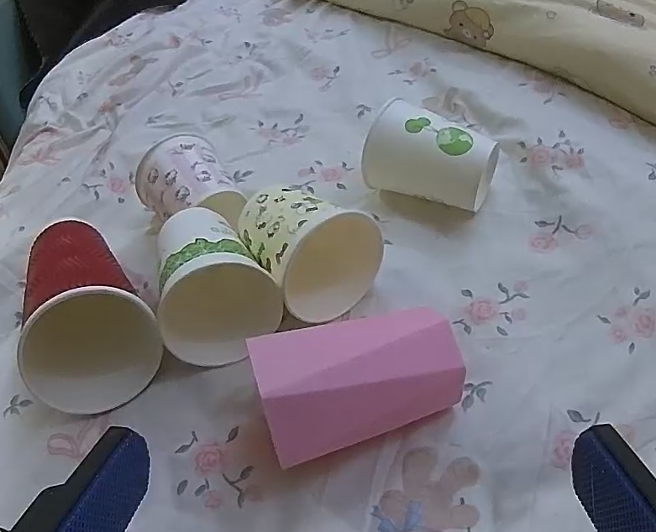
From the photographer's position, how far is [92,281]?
264 mm

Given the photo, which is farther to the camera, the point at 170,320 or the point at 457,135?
the point at 457,135

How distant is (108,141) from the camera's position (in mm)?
481

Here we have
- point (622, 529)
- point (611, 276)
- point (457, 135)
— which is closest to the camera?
point (622, 529)

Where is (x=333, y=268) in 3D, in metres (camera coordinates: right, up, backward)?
(0.003, -0.001, -0.298)

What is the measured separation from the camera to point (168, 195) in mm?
343

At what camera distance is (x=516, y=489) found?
22.3cm

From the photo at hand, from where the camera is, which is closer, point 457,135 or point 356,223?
point 356,223

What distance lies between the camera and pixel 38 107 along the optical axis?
1.795 ft

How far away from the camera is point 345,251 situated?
297 millimetres

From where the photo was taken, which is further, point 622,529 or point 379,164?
point 379,164

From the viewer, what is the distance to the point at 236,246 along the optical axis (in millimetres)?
287

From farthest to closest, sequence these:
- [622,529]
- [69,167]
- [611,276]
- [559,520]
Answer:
1. [69,167]
2. [611,276]
3. [559,520]
4. [622,529]

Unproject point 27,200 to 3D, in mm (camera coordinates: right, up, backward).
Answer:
(-287, 64, -431)

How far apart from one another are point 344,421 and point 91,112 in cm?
48.7

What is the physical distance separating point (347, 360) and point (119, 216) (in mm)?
278

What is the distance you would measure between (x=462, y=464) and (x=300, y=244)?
140mm

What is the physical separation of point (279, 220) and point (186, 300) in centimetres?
7.0

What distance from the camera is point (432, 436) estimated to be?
9.77 inches

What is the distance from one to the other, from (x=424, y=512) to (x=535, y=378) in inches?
3.77

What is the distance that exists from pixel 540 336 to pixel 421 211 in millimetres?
130

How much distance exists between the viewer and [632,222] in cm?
31.0

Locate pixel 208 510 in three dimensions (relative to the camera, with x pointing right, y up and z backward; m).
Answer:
(-0.063, -0.126, -0.242)
